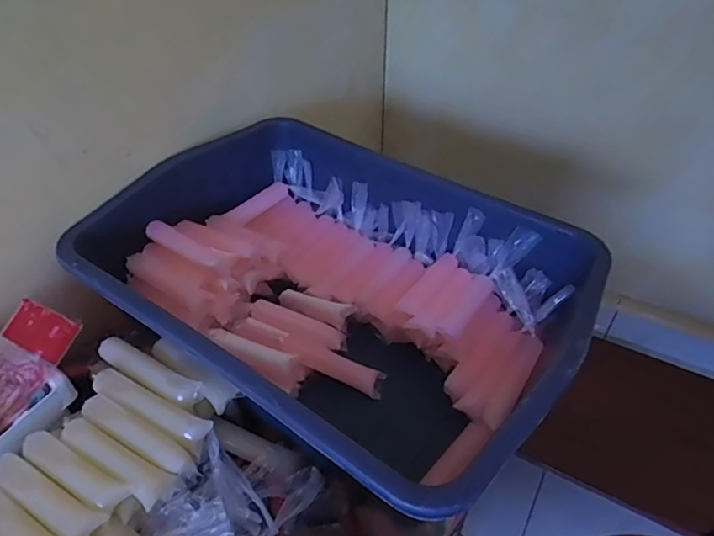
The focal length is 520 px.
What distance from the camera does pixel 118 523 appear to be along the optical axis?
1.336ft

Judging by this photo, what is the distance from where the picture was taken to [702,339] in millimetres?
1048

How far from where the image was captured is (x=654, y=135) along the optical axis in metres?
0.767

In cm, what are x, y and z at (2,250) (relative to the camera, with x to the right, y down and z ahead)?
(-34.0, -1.7, 48.8)

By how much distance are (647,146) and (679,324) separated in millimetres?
442

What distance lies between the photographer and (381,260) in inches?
27.18

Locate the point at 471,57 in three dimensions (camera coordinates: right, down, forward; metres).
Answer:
(0.173, -0.319, 0.802)

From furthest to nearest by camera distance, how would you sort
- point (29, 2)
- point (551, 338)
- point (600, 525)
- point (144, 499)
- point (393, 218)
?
1. point (600, 525)
2. point (393, 218)
3. point (551, 338)
4. point (29, 2)
5. point (144, 499)

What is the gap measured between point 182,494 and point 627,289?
96.7 cm

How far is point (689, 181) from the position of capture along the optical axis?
83.2 cm

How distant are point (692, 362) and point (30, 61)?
1184 mm

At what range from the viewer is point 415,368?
58.6cm

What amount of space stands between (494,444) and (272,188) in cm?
49.5

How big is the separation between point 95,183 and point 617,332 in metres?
1.005

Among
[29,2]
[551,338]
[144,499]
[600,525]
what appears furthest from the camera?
[600,525]

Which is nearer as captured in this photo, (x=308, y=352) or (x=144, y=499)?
(x=144, y=499)

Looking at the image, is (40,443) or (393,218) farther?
(393,218)

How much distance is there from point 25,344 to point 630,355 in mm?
1047

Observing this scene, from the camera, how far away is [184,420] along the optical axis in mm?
454

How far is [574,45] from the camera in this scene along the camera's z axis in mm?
614

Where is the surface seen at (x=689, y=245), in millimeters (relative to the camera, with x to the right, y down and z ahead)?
(589, -40, 940)

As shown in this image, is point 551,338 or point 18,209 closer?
point 18,209

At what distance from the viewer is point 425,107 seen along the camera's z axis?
102.0 centimetres
